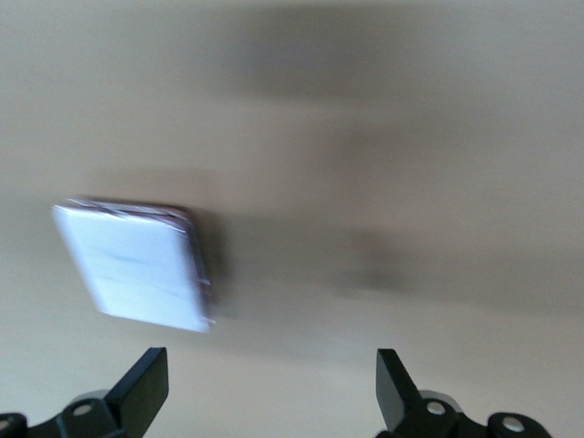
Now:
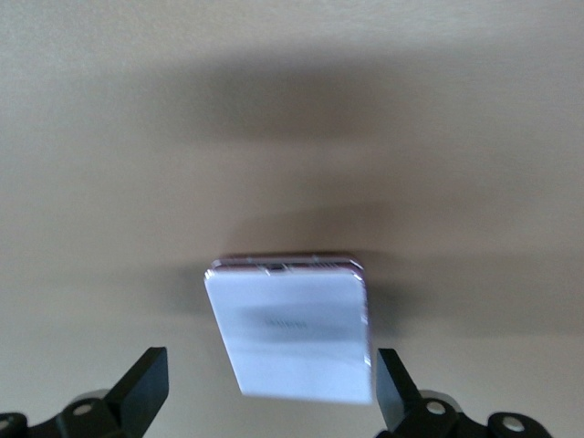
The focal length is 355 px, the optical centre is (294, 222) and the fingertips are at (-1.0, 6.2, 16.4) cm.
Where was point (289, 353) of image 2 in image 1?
[136, 285]
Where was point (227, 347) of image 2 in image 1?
[82, 273]
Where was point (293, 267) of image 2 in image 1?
[126, 214]
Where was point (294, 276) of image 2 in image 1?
[128, 222]
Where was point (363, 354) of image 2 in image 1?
[190, 291]
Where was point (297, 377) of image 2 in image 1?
[145, 305]
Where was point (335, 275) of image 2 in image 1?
[160, 223]
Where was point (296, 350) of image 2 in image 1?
[140, 283]
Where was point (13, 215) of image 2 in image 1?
out of view
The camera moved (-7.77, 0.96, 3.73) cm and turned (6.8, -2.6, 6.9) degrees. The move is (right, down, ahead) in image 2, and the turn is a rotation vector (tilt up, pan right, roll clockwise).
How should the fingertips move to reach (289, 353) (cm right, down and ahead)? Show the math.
Match in image 1: (136, 285)
Lens distortion: small
Corrected for the turn = (136, 285) rotated by (-6.8, 2.6, -6.9) degrees = (162, 346)
Parallax in x = 162 - 289 = -127 px
Pixels from centre = 162 - 294 = -132 px
Depth = (focal length * move right - pixels from centre * move ahead) / parallax = (355 * (-7.77) - (-132) * 3.73) / (-127) = (-2758.35 - (-492.36)) / (-127) = -2265.99 / (-127) = 17.8 cm
Right of the camera = (x - centre x) * depth / focal length = (289 - 294) * 17.8 / 355 = -0.3 cm
Down from the camera = (y - centre y) * depth / focal length = (353 - 222) * 17.8 / 355 = 6.6 cm
Offset = (right, down, depth) - fingertips = (-0.3, 6.6, 17.8) - (-1.0, 6.2, 16.4) = (0.7, 0.4, 1.4) cm
Between the fingers? maybe
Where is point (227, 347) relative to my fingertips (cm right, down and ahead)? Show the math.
Match in image 1: (82, 273)
Lens distortion: small
Corrected for the turn = (82, 273) rotated by (-6.8, 2.6, -6.9) degrees = (108, 340)
Parallax in x = 108 - 227 = -119 px
Pixels from centre = 108 - 294 = -186 px
Depth = (focal length * move right - pixels from centre * move ahead) / parallax = (355 * (-7.77) - (-186) * 3.73) / (-119) = (-2758.35 - (-693.78)) / (-119) = -2064.57 / (-119) = 17.3 cm
Right of the camera = (x - centre x) * depth / focal length = (227 - 294) * 17.3 / 355 = -3.3 cm
Down from the camera = (y - centre y) * depth / focal length = (347 - 222) * 17.3 / 355 = 6.1 cm
Offset = (right, down, depth) - fingertips = (-3.3, 6.1, 17.3) - (-1.0, 6.2, 16.4) = (-2.3, -0.1, 0.9) cm
Between the fingers? maybe
